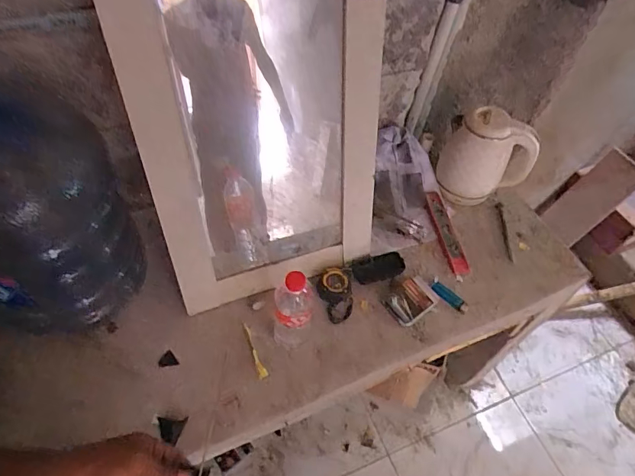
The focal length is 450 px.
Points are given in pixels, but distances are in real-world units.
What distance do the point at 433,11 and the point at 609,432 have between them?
146.2 centimetres

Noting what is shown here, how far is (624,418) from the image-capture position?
152.3 cm

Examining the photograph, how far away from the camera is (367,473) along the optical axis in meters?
1.36

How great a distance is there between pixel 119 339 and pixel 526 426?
1.32m

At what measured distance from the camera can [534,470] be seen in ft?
4.60

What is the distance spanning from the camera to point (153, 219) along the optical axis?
0.77m

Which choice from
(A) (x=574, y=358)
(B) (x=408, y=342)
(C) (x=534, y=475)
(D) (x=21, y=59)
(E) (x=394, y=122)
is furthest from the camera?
(A) (x=574, y=358)

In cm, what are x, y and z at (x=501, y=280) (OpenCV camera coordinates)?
(39.5, 9.1, 95.5)

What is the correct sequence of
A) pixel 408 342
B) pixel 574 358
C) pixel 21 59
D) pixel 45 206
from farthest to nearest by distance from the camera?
pixel 574 358
pixel 408 342
pixel 45 206
pixel 21 59

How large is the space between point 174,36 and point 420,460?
1355mm

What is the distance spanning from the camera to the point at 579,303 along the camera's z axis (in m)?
1.71

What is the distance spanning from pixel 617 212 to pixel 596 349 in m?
0.52

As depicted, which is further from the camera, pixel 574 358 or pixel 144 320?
pixel 574 358

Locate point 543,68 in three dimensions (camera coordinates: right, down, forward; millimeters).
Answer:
(526, -396, 1040)

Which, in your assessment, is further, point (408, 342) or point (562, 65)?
point (562, 65)

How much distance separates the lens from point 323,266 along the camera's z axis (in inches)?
35.88

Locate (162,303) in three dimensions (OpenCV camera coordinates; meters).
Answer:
(-0.283, 0.120, 0.812)

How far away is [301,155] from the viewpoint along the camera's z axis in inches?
29.77

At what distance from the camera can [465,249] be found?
98.4cm

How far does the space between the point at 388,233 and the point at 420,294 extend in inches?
6.44

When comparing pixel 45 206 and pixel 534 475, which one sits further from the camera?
pixel 534 475

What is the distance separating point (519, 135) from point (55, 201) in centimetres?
88.6

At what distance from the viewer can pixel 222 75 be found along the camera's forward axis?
2.030 ft
